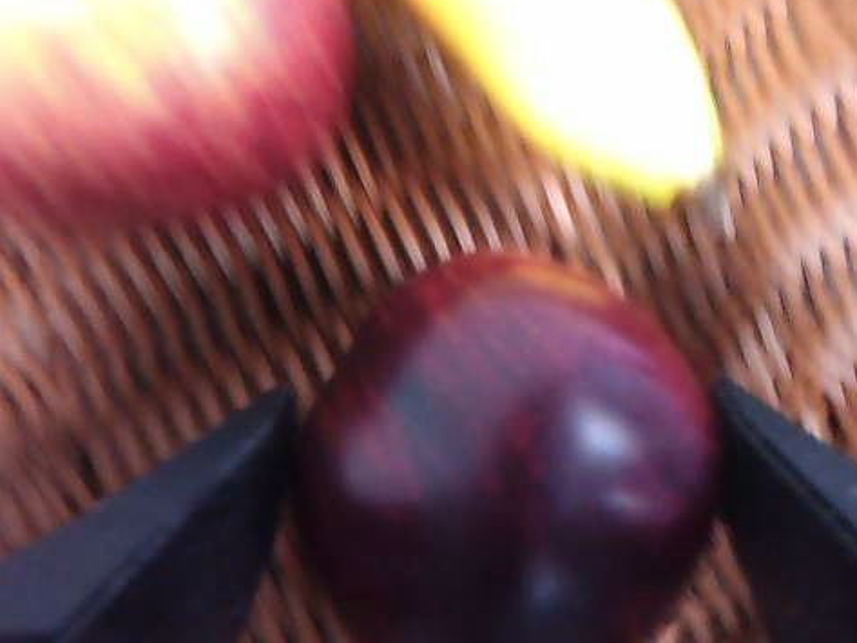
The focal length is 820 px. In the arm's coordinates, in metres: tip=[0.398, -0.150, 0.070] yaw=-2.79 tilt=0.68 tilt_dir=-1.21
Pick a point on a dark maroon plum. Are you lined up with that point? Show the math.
Dark maroon plum: at (510, 442)
Where the gripper would land if lowered vertically: (511, 407)
Offset right in the picture ≈ 0.000 m
Offset up in the picture ≈ -0.006 m
Picture right, in the arm's axes = (cos(yaw), sin(yaw)) = (cos(-2.79), sin(-2.79)) = (-0.939, -0.344)
Picture up, in the arm's axes = (-sin(yaw), cos(yaw)) = (0.344, -0.939)
Move = offset right × picture right + offset up × picture up = 0.000 × (-0.939, -0.344) + (-0.006) × (0.344, -0.939) = (-0.002, 0.006) m
New position = tip + move = (0.398, -0.150) + (-0.002, 0.006) = (0.396, -0.144) m
Length of the move = √((-0.002)² + 0.006²) = 0.006 m
Lined up (within 0.02 m)? 0.006 < 0.02, so yes
